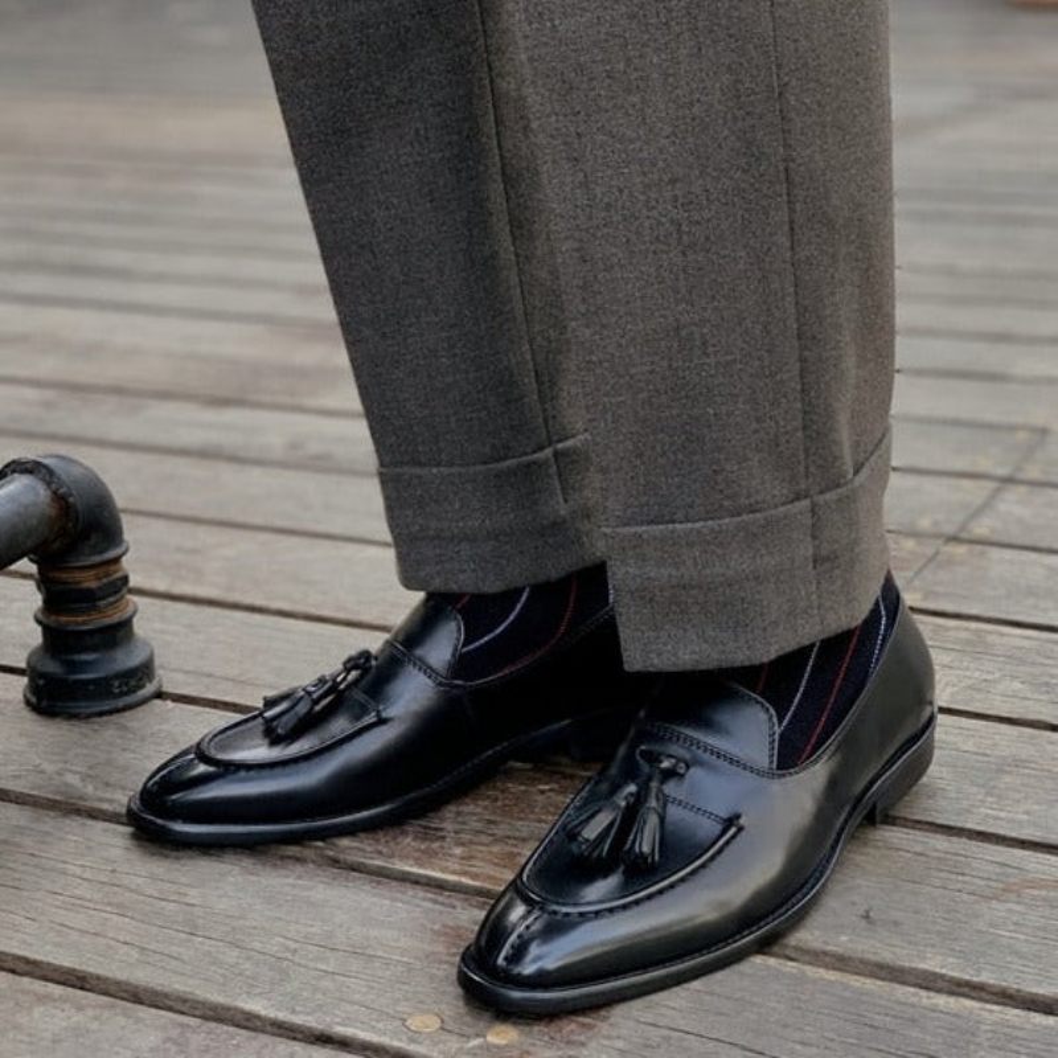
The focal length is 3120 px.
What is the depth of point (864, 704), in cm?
155.3
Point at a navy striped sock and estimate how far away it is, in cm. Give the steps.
Position in the image: (820, 680)
Endpoints: (778, 765), (899, 595)
Size in the image = √((899 − 778)² + (765 − 595)²) = 209 px
True size ≈ 10.2 cm
Distance = focal length × true size ÷ size in the image = 3120 × 10.2 ÷ 209 = 152.3 cm
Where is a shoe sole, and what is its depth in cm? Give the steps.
Position in the image: (404, 807)
Endpoints: (142, 831), (622, 735)
Size in the image = √((622 − 142)² + (831 − 735)²) = 490 px
True size ≈ 25.3 cm
Distance = focal length × true size ÷ size in the image = 3120 × 25.3 ÷ 490 = 161.1 cm
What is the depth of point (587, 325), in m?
1.44
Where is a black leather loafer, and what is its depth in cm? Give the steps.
Position in the image: (386, 738)
Endpoints: (128, 813), (640, 679)
Size in the image = √((640 − 128)² + (813 − 679)²) = 529 px
True size ≈ 27.3 cm
Distance = focal length × true size ÷ size in the image = 3120 × 27.3 ÷ 529 = 161.0 cm
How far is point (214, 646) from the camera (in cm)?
187.8
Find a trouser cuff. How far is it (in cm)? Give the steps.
Position in the image: (750, 577)
Endpoints: (618, 622), (882, 532)
Size in the image = √((882 − 618)² + (622 − 532)²) = 279 px
True size ≈ 13.2 cm
Distance = focal length × true size ÷ size in the image = 3120 × 13.2 ÷ 279 = 147.6 cm
